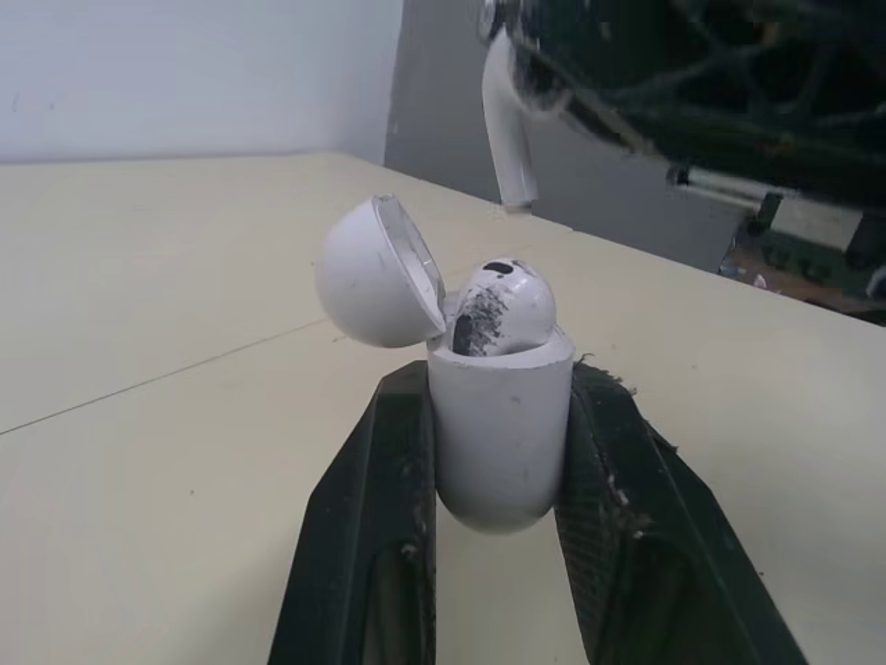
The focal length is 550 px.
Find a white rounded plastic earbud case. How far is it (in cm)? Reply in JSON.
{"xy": [500, 391], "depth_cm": 6.9}
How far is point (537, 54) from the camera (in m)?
0.068
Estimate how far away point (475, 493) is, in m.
0.073
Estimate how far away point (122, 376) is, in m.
0.231
